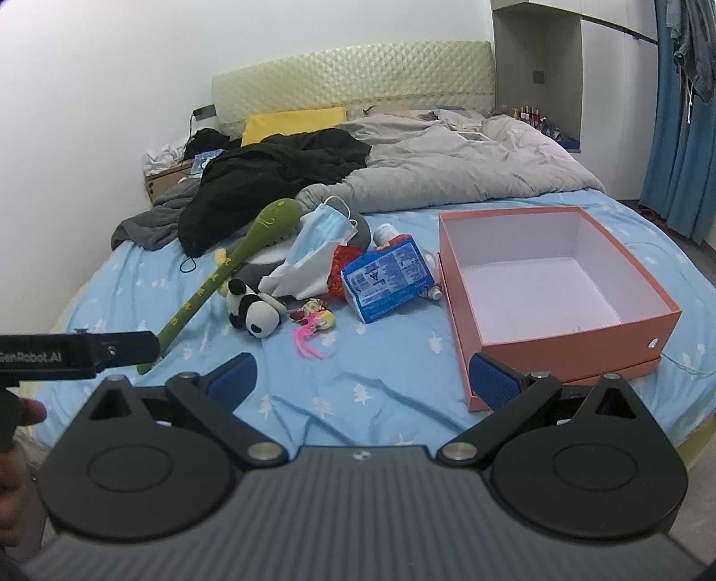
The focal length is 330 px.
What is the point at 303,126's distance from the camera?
1.776 metres

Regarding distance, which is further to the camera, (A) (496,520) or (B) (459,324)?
(B) (459,324)

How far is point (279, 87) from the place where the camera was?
1809 millimetres

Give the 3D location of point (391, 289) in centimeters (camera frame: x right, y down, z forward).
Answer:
(4.4, 2.2, 54.8)

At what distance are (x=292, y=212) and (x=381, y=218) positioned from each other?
297 millimetres

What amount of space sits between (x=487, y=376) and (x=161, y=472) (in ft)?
0.350

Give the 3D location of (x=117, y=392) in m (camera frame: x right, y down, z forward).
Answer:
(-0.068, 0.032, 0.068)

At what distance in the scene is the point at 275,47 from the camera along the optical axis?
1721 mm

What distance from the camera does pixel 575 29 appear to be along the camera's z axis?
1.215 meters

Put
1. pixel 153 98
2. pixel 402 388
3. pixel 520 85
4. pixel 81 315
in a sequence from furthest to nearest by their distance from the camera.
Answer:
pixel 520 85 → pixel 153 98 → pixel 81 315 → pixel 402 388

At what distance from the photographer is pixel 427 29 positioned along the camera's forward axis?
1.655m

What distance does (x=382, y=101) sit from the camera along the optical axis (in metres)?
1.881

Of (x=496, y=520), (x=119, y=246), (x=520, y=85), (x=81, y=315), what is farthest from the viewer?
(x=520, y=85)

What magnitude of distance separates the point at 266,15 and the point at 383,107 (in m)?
1.031

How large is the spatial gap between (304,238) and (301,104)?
165.3cm

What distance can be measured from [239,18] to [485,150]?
184.4 centimetres

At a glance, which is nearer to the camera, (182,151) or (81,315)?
(81,315)

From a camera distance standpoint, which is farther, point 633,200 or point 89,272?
point 633,200

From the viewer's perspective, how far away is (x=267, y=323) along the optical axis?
0.527 m

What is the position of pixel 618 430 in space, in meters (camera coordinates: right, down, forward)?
(0.056, 0.034, 0.051)

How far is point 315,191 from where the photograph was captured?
83.9cm

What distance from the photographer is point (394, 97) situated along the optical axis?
6.111 ft

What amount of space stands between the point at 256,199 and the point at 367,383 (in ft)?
1.872
